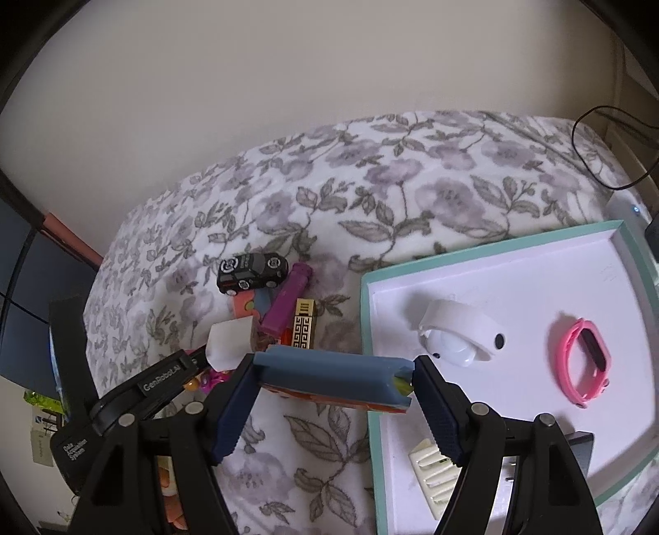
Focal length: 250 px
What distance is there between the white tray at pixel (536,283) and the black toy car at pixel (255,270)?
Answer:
Estimated: 249 millimeters.
